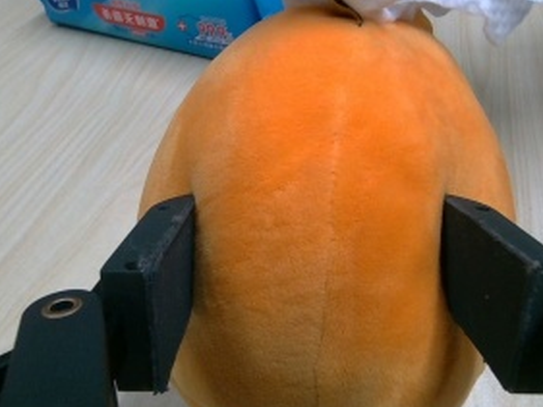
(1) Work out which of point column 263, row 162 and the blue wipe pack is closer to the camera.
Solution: point column 263, row 162
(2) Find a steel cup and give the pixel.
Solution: no steel cup in this image
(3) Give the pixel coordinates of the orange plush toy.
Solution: column 325, row 217
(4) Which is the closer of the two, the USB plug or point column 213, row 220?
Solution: not in view
